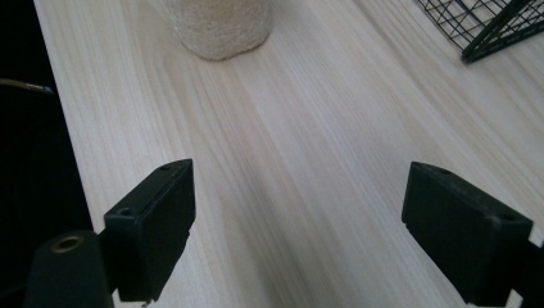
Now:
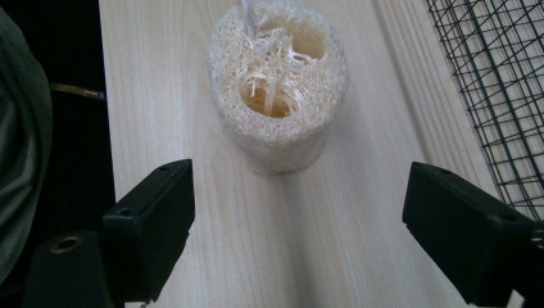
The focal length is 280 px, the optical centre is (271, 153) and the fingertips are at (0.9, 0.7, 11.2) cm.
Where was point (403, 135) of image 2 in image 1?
[345, 6]
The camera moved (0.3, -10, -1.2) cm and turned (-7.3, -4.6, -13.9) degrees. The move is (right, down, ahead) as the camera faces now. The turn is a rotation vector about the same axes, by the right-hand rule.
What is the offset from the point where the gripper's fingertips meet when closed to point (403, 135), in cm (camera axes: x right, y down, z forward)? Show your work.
Match in image 1: (345, 6)
Lens distortion: small
Corrected for the turn = (345, 6) rotated by (7.3, 4.6, 13.9) degrees = (418, -20)
Shift in y = -20 - 135 = -155 px
Pixels from centre = -20 - 153 = -173 px
Depth = (focal length * move down - pixels from centre * move ahead) / shift = (280 * (-10) - (-173) * (-1.2)) / (-155) = (-2800 - 207.6) / (-155) = -3007.6 / (-155) = 19.4 cm
Right of the camera = (x - centre x) * depth / focal length = (403 - 271) * 19.4 / 280 = 9.1 cm
Down from the camera = (y - centre y) * depth / focal length = (135 - 153) * 19.4 / 280 = -1.2 cm
Offset = (right, down, depth) - fingertips = (9.1, -1.2, 19.4) - (0.9, 0.7, 11.2) = (8.2, -1.9, 8.2) cm
Would closing now pinch that exact spot? no
